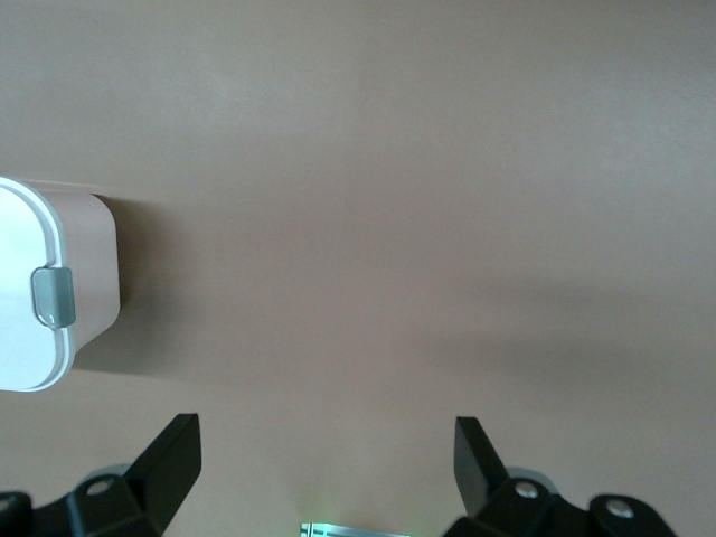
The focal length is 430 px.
**fingertips—the lid distance? Answer in centimetres. No need to be exact.**
42

